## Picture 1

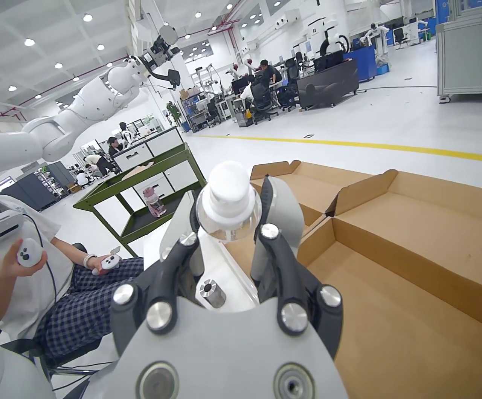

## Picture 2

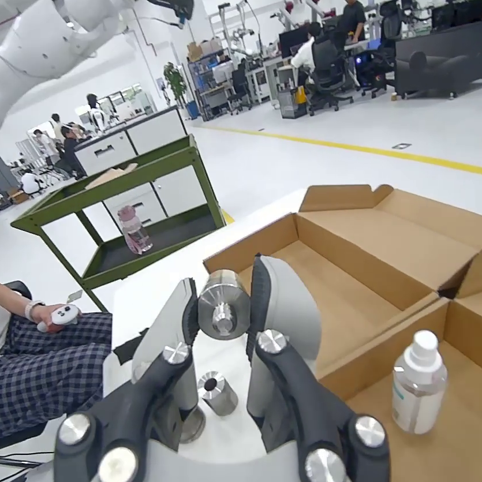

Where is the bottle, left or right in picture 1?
left
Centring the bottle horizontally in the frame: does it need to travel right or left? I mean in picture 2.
left
